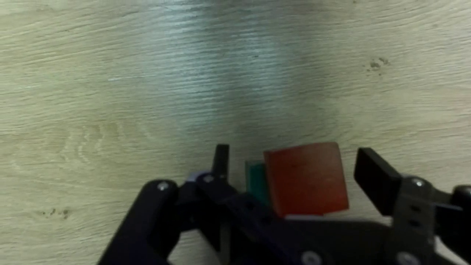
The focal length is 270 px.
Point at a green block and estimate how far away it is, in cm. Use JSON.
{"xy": [258, 180], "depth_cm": 19.6}
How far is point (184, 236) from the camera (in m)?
0.233
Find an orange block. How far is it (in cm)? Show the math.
Location: (305, 178)
Endpoints: (269, 187), (343, 174)
Size in pixels = sqrt((343 - 269)^2 + (187 - 174)^2) = 75 px
Real size: about 5.2 cm
Depth = focal length * real size / size in pixels = 270 * 5.2 / 75 = 18.7 cm
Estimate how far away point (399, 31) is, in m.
0.257
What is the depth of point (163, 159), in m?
0.234
